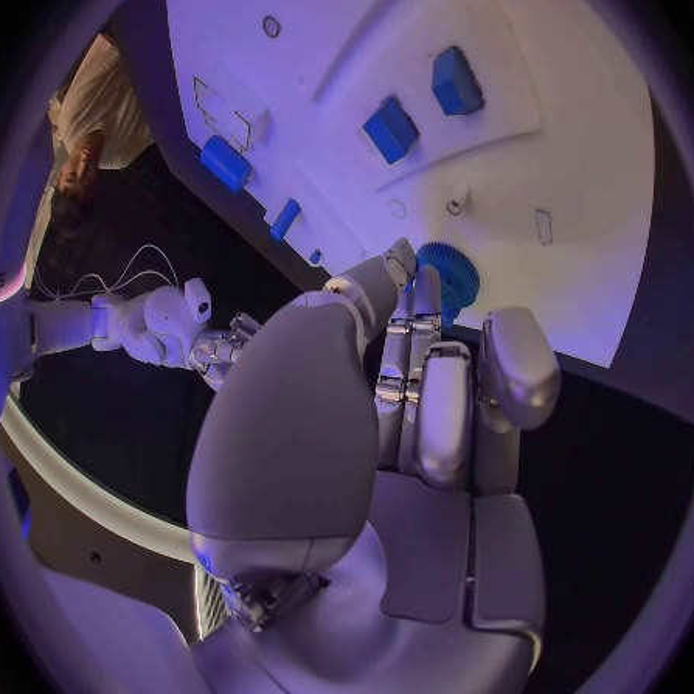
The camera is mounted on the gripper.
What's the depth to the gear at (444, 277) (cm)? 15.0 centimeters.
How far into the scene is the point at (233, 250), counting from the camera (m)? 0.672 meters.
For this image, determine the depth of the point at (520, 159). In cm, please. 6.2 centimeters.
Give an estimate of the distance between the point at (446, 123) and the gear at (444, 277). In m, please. 0.095 meters.
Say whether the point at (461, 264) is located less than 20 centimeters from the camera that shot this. Yes.
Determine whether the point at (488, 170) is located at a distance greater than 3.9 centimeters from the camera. Yes.
